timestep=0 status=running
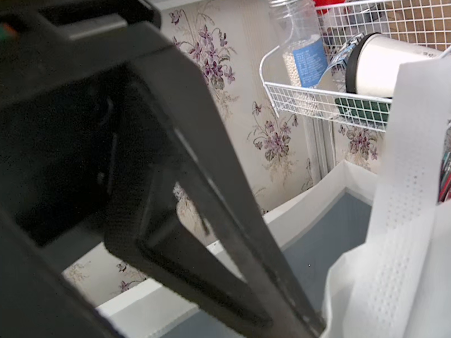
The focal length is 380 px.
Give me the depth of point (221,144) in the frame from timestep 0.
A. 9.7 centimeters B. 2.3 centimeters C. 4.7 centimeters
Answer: A.
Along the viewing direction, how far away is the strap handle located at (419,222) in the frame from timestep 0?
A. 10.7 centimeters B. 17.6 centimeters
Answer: A.
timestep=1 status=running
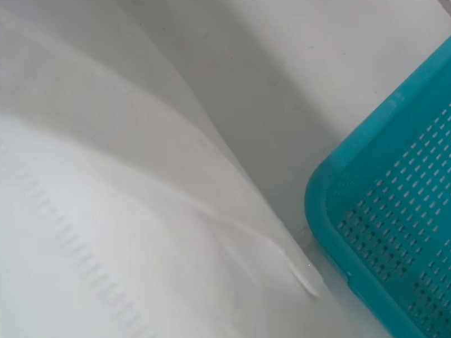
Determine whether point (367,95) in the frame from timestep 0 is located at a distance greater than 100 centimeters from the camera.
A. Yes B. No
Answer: B.
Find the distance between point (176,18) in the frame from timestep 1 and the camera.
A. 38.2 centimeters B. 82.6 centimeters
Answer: A.
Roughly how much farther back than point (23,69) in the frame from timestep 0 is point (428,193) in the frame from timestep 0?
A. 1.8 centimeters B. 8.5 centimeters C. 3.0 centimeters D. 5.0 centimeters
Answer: C.
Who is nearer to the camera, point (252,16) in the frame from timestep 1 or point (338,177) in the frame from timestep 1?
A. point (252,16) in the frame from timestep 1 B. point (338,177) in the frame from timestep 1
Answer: B.
